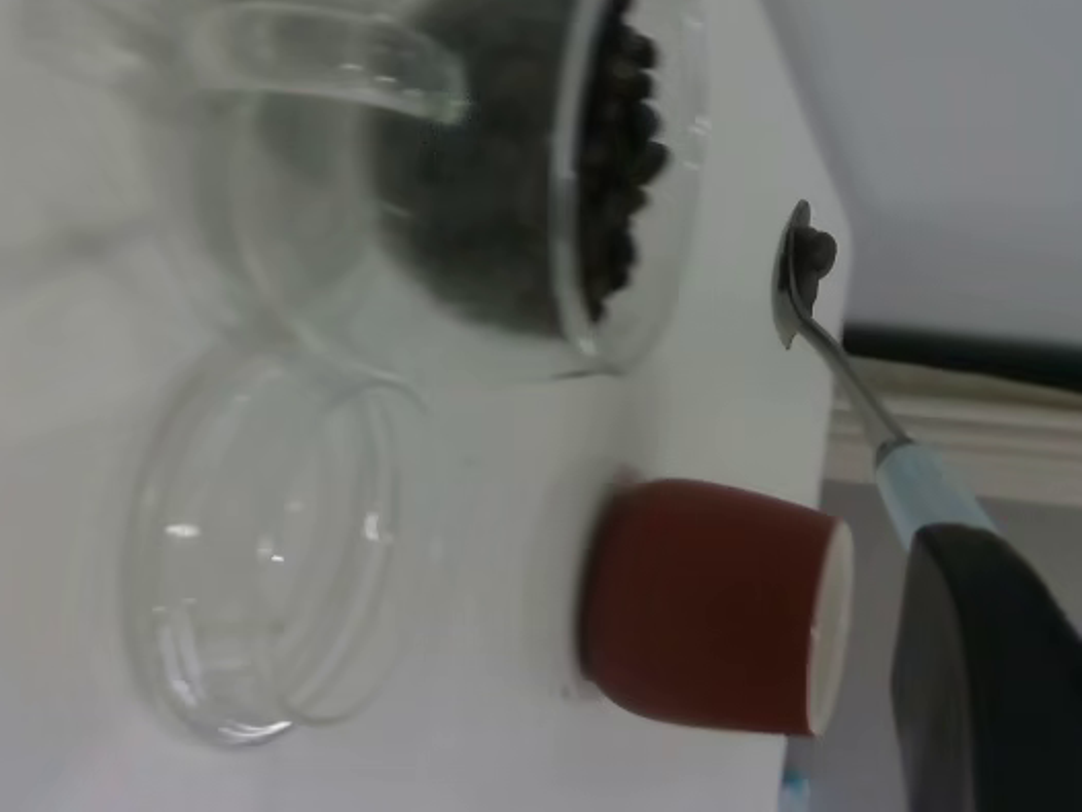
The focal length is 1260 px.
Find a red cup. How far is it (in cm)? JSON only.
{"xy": [718, 586], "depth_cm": 45.2}
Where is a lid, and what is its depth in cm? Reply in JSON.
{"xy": [280, 543], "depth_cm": 28.0}
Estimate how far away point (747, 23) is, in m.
0.623
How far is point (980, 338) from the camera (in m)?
1.358
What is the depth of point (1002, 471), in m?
1.410
